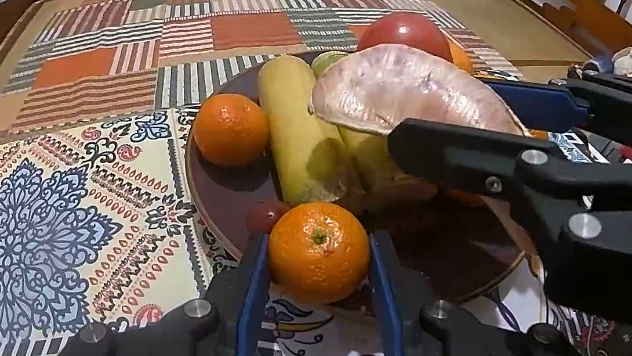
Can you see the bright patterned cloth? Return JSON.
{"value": true}

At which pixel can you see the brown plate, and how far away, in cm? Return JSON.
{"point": [466, 270], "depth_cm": 14}

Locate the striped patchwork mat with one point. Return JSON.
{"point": [228, 32]}

